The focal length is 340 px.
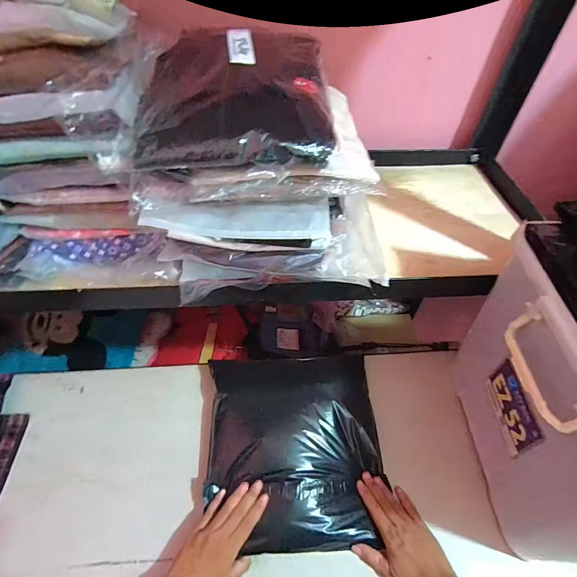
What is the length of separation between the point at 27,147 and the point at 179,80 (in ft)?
0.673

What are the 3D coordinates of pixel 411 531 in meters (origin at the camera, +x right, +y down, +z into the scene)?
(0.169, 0.334, 0.468)

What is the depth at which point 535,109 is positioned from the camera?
0.771m

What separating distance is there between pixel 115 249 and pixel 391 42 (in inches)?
25.45

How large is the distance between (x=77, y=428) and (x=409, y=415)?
0.575 m

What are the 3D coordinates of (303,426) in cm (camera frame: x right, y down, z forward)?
(2.4, 21.7, 53.6)

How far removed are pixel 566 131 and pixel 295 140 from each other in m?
0.715

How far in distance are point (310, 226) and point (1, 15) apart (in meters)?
0.390

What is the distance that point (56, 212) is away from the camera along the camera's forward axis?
0.522m

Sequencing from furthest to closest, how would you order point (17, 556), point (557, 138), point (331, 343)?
point (331, 343)
point (557, 138)
point (17, 556)

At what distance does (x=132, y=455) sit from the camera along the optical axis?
0.571 m

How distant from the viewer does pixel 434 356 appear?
0.630m

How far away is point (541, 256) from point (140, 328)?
103.6 centimetres

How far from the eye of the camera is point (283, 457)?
0.509 m

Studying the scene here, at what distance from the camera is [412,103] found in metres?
0.738

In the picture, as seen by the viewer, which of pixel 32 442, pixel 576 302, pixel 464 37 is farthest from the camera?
pixel 464 37

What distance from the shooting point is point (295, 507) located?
0.480 m

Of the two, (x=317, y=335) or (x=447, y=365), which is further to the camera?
(x=317, y=335)

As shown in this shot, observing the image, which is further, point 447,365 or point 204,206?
point 447,365

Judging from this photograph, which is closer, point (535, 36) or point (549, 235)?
point (549, 235)

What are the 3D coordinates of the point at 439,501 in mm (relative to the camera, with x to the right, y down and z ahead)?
(236, 331, 530)

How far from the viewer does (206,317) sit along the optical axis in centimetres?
125.0

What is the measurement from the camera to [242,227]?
46.7cm
